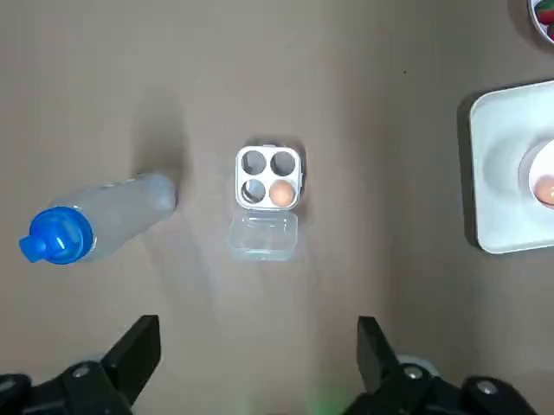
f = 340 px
Question: how far till the fingertips are even with the brown egg @ 281,190
Answer: The approach-axis offset between the TCP and the brown egg @ 281,190 is 386 millimetres.

Question: You're looking through the wrist camera. How would you move to aim straight at the brown egg @ 281,190?
Answer: Aiming the tool tip at the brown egg @ 281,190 without moving forward requires 7 millimetres to the right and 37 millimetres up.

Question: If we only count the gripper's forward direction, how far is the egg carton @ 262,164 from the fingertips?
Answer: The fingertips would draw level with the egg carton @ 262,164 after a forward move of 410 millimetres.

Question: The egg carton @ 262,164 - up or down from the gripper's centerline in the wrist image?
Answer: Pointing the TCP at the egg carton @ 262,164 means moving it in the image up.

